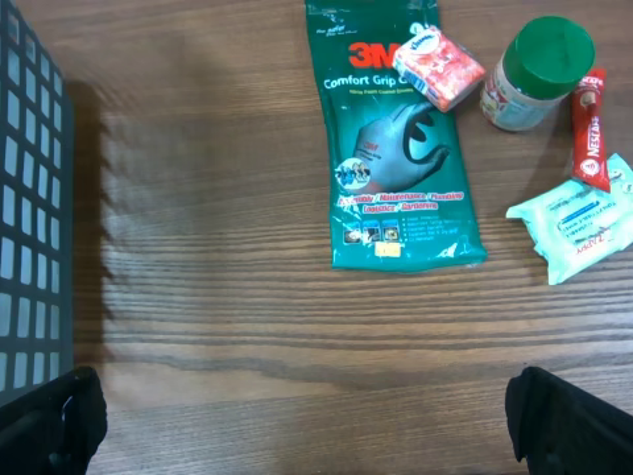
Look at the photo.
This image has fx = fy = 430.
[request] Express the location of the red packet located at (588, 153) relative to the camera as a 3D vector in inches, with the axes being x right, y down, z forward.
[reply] 9.7, -3.0, 14.9
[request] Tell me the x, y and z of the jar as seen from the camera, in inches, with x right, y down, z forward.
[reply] 7.5, -5.7, 13.6
